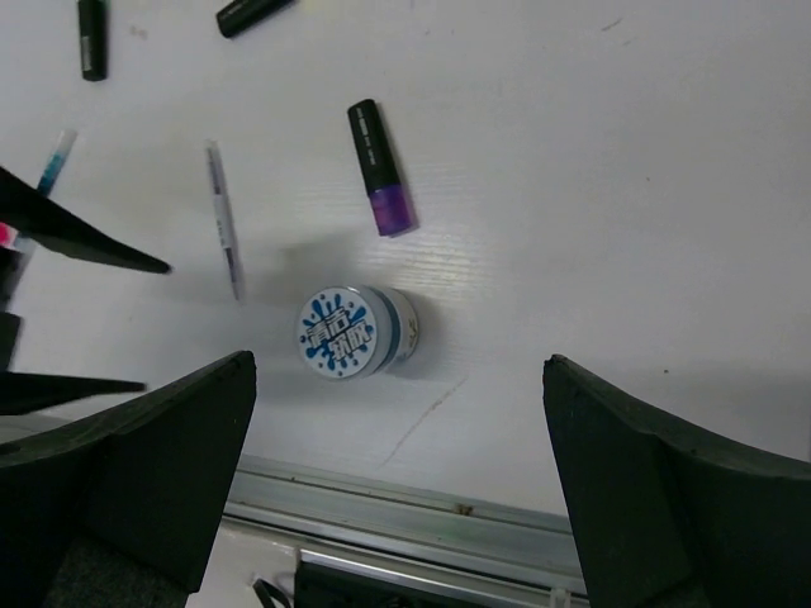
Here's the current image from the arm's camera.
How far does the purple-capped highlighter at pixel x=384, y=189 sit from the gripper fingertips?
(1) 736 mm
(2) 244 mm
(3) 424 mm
2
